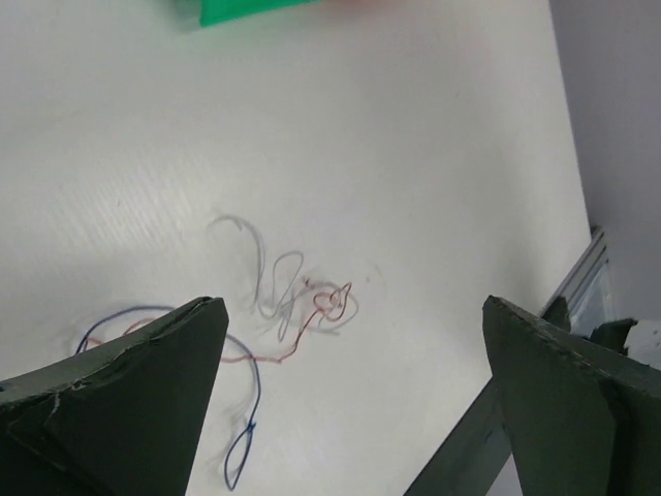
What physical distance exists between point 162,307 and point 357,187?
7.67 inches

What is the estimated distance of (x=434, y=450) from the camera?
0.49 m

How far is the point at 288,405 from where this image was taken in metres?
0.36

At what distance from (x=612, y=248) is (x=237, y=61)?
764 mm

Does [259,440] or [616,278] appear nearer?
[259,440]

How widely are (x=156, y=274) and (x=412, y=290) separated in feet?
0.84

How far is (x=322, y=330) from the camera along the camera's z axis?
1.264ft

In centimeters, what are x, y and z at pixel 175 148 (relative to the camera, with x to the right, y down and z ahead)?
(-10.1, -6.5, 30.0)

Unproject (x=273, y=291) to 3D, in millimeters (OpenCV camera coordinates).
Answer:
(-44, 34, 352)

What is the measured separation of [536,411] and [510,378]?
0.02 meters

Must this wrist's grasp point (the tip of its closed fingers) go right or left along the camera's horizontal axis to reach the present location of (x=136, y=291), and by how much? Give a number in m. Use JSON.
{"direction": "left", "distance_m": 0.129}

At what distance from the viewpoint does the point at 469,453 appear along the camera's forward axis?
53.8cm

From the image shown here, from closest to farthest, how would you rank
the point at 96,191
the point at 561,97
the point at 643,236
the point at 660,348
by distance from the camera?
the point at 96,191
the point at 660,348
the point at 561,97
the point at 643,236

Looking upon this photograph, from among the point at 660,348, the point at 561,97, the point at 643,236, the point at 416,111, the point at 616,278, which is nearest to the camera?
the point at 416,111

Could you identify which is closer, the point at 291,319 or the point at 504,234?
the point at 291,319

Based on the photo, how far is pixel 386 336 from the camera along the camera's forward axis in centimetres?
43.6

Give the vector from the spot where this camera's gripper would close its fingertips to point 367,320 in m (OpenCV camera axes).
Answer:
(0.027, 0.048, 0.268)

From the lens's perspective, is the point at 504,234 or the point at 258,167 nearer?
the point at 258,167

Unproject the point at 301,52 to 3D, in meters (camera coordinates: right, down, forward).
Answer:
(-0.023, -0.156, 0.360)

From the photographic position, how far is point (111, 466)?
8.4cm

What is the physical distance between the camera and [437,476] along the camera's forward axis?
498mm

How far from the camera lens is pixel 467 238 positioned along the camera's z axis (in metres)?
0.52

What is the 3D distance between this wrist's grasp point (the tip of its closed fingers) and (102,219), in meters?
0.20

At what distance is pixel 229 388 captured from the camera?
0.33m

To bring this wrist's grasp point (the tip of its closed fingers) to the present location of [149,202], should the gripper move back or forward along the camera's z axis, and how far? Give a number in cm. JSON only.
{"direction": "forward", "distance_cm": 14.3}

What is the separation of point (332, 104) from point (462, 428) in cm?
39.8

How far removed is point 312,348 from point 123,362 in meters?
0.29
